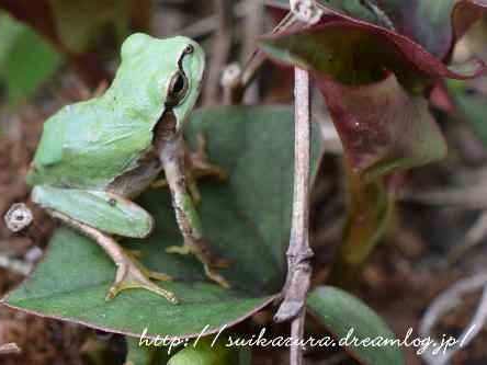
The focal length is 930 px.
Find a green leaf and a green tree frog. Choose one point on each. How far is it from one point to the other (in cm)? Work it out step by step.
Green leaf: pixel (226, 229), depth ~ 12.3 cm
Green tree frog: pixel (125, 156), depth ~ 11.8 cm
Offset in the image plane ~ 1.6 cm
Depth offset = 12.3 - 11.8 = 0.5 cm
Total distance = sqrt(offset in the image plane**2 + depth offset**2) = sqrt(1.6**2 + 0.5**2) = 1.7 cm
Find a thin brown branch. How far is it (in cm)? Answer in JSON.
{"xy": [299, 208], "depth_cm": 10.4}
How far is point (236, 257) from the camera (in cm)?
12.1
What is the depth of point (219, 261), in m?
0.12
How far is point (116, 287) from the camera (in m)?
0.11
